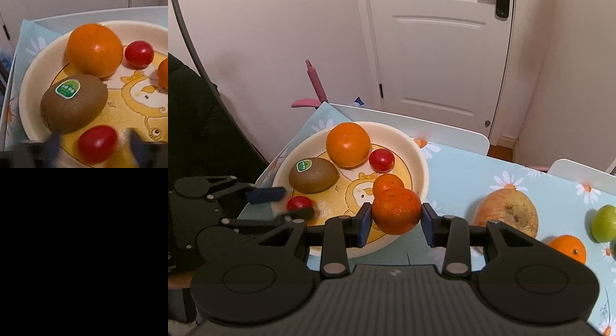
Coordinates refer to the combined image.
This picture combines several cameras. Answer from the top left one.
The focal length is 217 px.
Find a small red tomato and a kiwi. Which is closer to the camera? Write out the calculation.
Small red tomato: at (139, 54), depth ≈ 23.1 cm
Kiwi: at (74, 102), depth ≈ 17.7 cm
Comparison: 17.7 < 23.1
Closer: kiwi
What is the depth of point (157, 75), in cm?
21.6
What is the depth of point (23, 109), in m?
0.18
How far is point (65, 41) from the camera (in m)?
0.25
